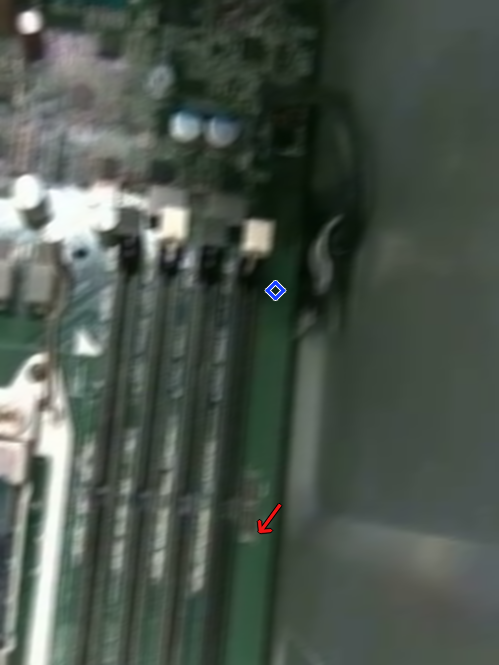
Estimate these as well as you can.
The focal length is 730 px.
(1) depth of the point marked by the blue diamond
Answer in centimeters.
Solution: about 19.1 centimetres
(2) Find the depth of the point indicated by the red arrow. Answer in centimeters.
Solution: about 17.9 centimetres
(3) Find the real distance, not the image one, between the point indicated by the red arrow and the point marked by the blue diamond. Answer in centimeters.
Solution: about 6.2 centimetres
